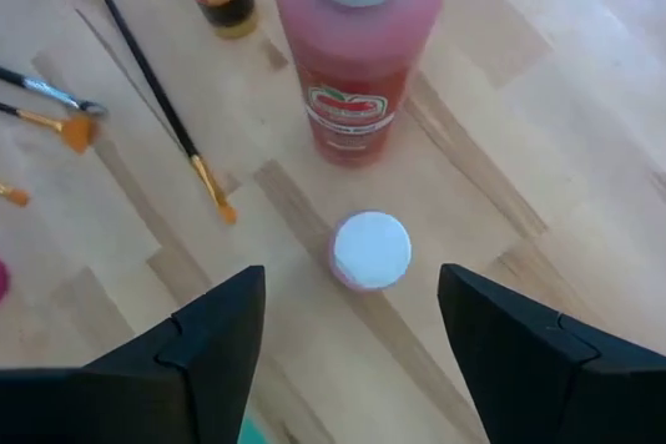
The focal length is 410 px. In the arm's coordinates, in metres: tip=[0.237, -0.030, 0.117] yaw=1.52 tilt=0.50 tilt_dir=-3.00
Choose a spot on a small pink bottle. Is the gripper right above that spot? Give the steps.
Small pink bottle: pixel (372, 250)
Where the gripper would land: (363, 281)
Offset right in the image ≈ 0.002 m
Offset up in the image ≈ 0.010 m
Image right, in the arm's axes = (cos(yaw), sin(yaw)) = (cos(1.52), sin(1.52)) = (0.051, 0.999)
Image up, in the arm's axes = (-sin(yaw), cos(yaw)) = (-0.999, 0.051)
Move = offset right × image right + offset up × image up = 0.002 × (0.051, 0.999) + 0.010 × (-0.999, 0.051) = (-0.010, 0.003) m
Goal = tip + move = (0.237, -0.030) + (-0.010, 0.003) = (0.227, -0.027) m
Length of the move = √((-0.010)² + 0.003²) = 0.010 m
Lined up (within 0.02 m)? 0.010 < 0.02, so yes
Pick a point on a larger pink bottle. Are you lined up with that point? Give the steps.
Larger pink bottle: pixel (356, 70)
Where the gripper would land: (363, 281)
Offset right in the image ≈ -0.002 m
Offset up in the image ≈ 0.063 m
Image right, in the arm's axes = (cos(yaw), sin(yaw)) = (cos(1.52), sin(1.52)) = (0.051, 0.999)
Image up, in the arm's axes = (-sin(yaw), cos(yaw)) = (-0.999, 0.051)
Move = offset right × image right + offset up × image up = -0.002 × (0.051, 0.999) + 0.063 × (-0.999, 0.051) = (-0.063, 0.001) m
Goal = tip + move = (0.237, -0.030) + (-0.063, 0.001) = (0.174, -0.029) m
Length of the move = √((-0.063)² + 0.001²) = 0.063 m
Lined up (within 0.02 m)? 0.063 ≥ 0.02, so no
